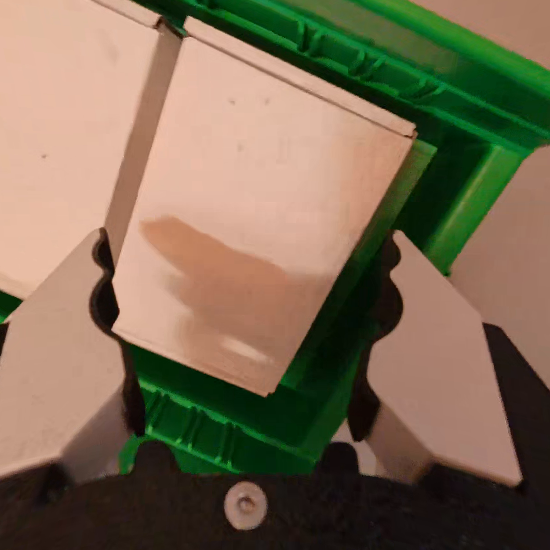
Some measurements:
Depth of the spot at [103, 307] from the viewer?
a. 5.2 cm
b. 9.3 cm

b

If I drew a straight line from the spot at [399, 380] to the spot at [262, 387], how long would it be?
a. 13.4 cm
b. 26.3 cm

a

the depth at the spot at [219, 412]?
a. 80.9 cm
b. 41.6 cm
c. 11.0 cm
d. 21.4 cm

d

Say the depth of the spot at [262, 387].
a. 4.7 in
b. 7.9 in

b

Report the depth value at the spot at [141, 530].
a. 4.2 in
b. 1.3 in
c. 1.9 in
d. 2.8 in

c

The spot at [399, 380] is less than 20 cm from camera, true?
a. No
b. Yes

b

